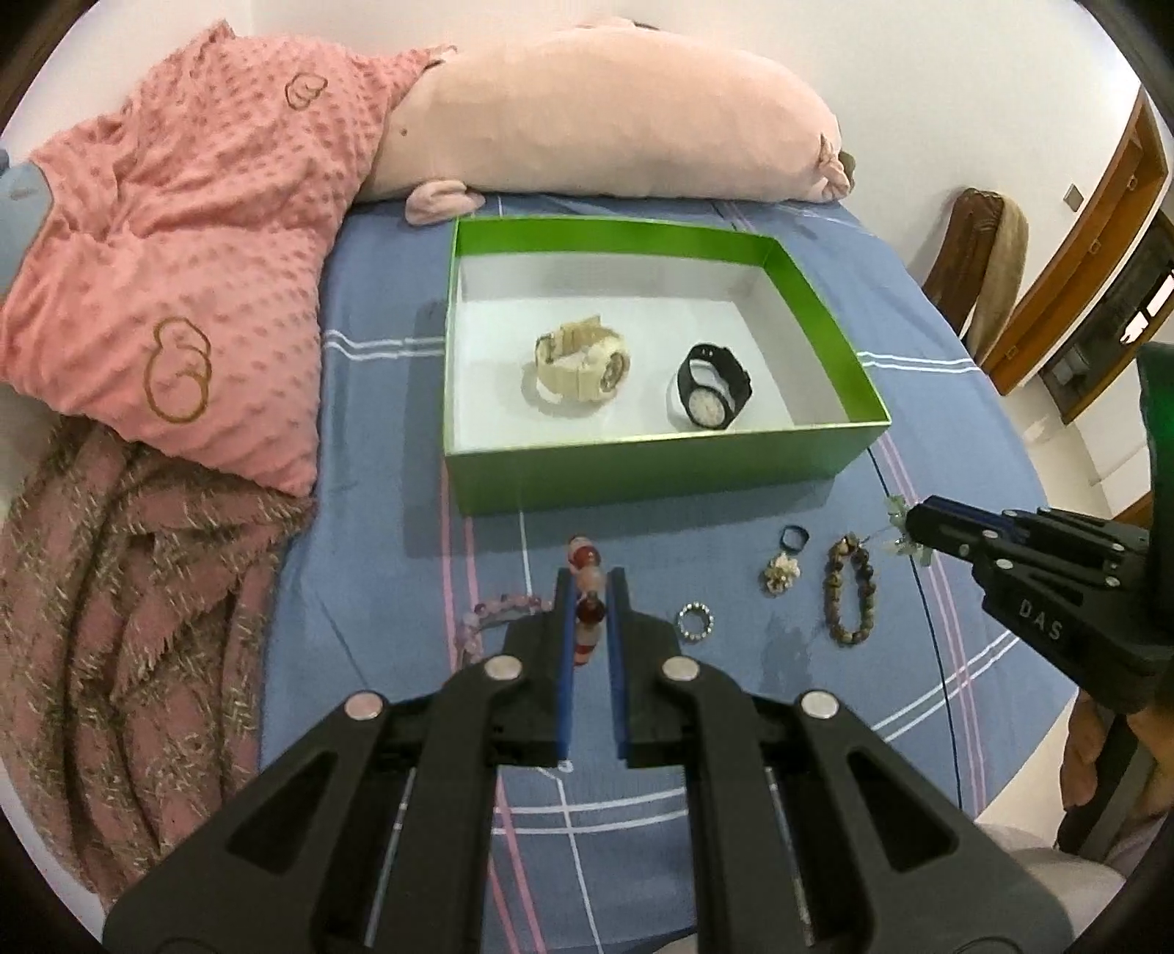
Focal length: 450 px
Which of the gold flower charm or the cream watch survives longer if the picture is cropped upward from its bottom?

the cream watch

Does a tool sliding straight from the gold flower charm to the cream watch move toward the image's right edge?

no

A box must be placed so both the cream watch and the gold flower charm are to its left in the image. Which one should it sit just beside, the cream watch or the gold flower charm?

the gold flower charm

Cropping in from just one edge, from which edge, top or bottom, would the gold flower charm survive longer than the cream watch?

top

